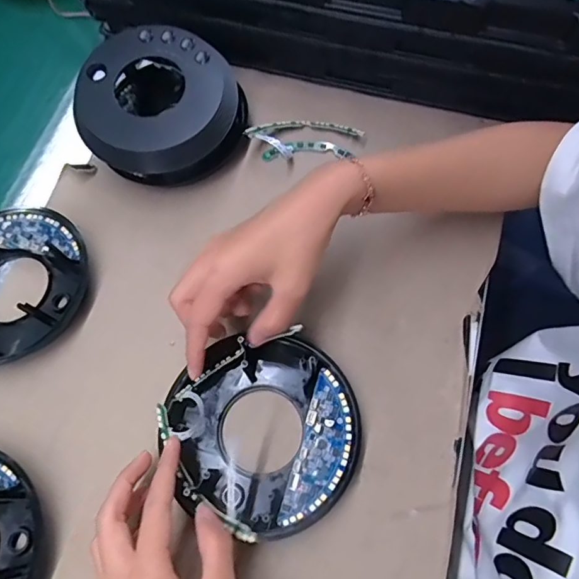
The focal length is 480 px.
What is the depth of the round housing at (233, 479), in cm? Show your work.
Edge pixels: (243, 335), (243, 542)
Actual span ≈ 13.7 cm
Span in the image = 542 - 335 = 207 px
Depth = focal length × actual span / span in the image = 480 × 13.7 / 207 = 31.8 cm
